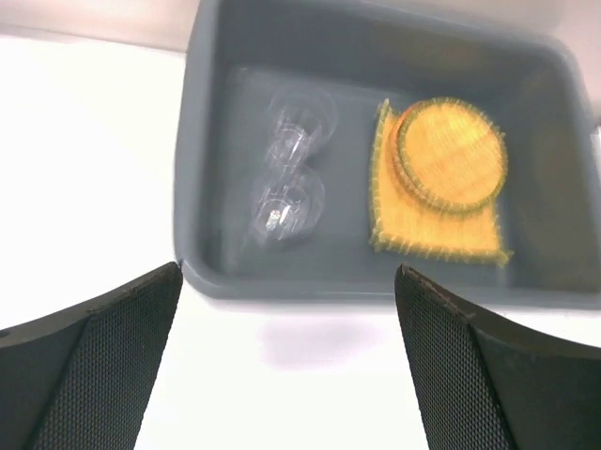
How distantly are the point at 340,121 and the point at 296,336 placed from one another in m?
0.318

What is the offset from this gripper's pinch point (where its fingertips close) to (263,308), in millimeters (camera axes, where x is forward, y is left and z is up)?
(315, 41, -85)

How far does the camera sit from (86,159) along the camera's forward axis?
18.02 inches

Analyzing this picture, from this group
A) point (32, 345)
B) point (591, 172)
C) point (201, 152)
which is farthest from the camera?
point (591, 172)

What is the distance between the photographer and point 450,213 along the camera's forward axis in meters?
0.549

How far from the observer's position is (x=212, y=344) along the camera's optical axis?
439 millimetres

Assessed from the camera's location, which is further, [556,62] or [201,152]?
[556,62]

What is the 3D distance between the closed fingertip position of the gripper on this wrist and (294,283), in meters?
0.191

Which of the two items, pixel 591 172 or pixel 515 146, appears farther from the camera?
pixel 515 146

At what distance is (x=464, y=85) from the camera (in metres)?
0.590

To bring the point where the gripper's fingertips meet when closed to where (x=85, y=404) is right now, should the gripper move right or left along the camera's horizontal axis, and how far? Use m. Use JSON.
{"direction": "left", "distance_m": 0.043}

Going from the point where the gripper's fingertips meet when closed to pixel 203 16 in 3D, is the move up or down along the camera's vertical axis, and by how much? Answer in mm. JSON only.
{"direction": "up", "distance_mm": 236}

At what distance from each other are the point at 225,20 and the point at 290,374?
0.428 metres

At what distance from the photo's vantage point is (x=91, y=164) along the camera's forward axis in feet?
1.501

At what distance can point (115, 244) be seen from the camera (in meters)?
0.440

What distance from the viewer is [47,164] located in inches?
17.49

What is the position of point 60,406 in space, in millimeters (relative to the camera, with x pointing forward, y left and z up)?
(75, 50, -37)

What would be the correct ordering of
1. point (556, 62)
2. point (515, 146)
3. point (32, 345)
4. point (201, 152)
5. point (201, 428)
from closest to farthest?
point (32, 345) → point (201, 152) → point (201, 428) → point (556, 62) → point (515, 146)

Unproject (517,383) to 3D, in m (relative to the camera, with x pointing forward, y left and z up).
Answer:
(0.064, -0.038, -0.027)

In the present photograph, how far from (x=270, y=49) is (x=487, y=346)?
514mm

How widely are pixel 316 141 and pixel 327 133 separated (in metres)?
0.022

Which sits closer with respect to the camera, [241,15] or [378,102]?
[241,15]

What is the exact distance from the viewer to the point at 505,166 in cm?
55.8

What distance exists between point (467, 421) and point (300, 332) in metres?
0.398

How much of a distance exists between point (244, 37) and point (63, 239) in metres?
0.336

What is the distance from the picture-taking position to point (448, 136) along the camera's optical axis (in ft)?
1.843

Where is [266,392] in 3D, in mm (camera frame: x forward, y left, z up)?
(441, 41, -197)
